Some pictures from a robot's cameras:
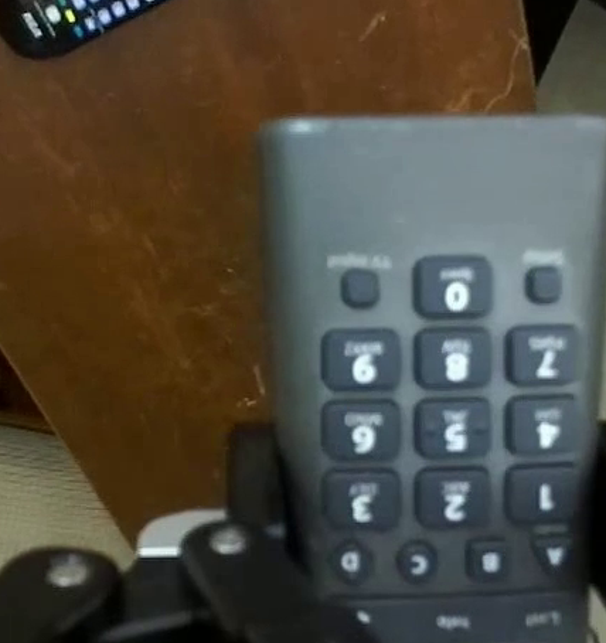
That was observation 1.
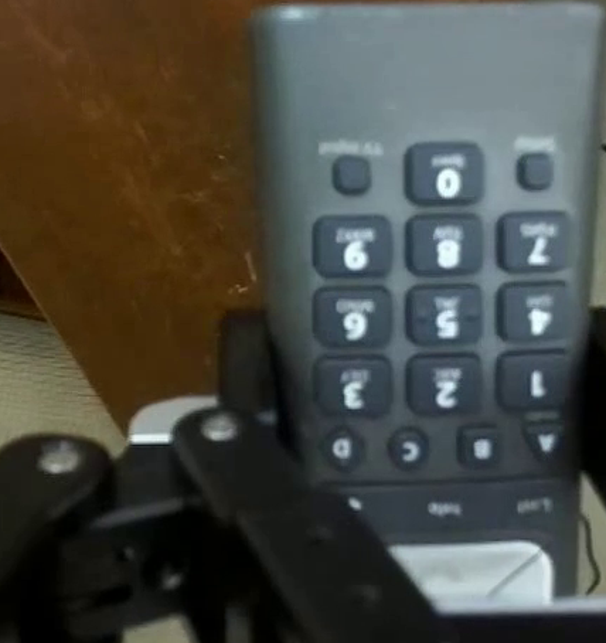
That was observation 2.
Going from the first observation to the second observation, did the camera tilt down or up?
Down.
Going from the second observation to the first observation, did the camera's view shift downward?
No.
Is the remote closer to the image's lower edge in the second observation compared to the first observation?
No.
